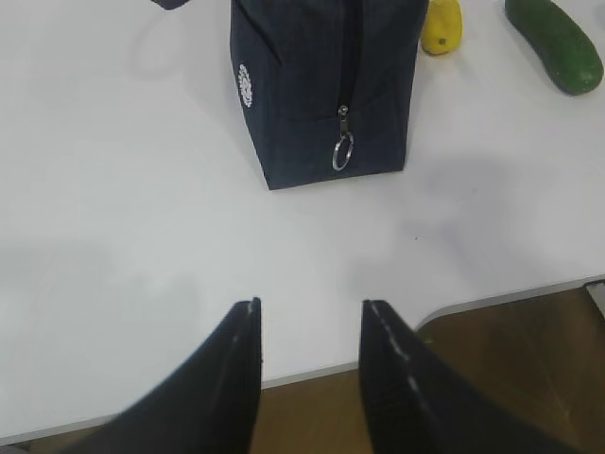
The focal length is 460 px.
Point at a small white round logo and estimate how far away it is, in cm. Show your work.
Location: (244, 79)
Opposite edges: (242, 64), (249, 107)
Apparent size = sqrt((249 - 242)^2 + (107 - 64)^2) = 44 px
Physical size ≈ 3.6 cm
Depth = focal length * physical size / apparent size = 460 * 3.6 / 44 = 37.6 cm
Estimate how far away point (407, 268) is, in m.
0.397
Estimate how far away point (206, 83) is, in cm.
48.3
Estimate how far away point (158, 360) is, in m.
0.365
